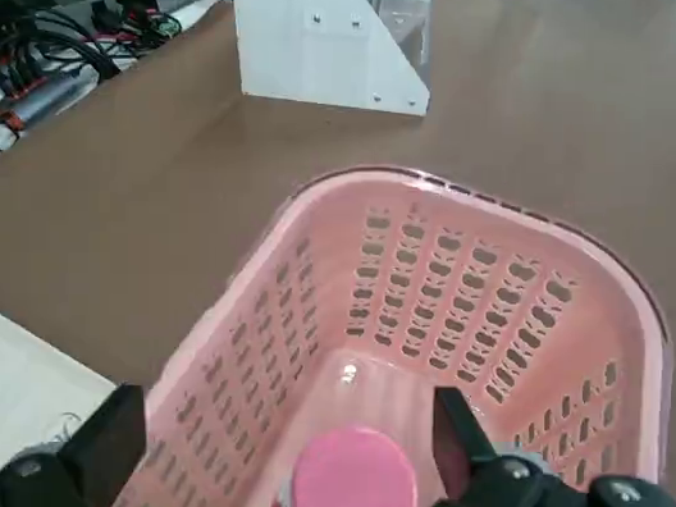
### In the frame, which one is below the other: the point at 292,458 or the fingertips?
the point at 292,458

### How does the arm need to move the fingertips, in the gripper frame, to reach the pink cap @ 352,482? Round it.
right 0.02 metres, down 0.03 metres, back 0.00 metres

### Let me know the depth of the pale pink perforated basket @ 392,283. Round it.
~0.34 metres

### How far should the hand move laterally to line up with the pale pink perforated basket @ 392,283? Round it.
right 0.05 metres

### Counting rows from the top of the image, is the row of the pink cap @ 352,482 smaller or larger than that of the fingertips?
larger

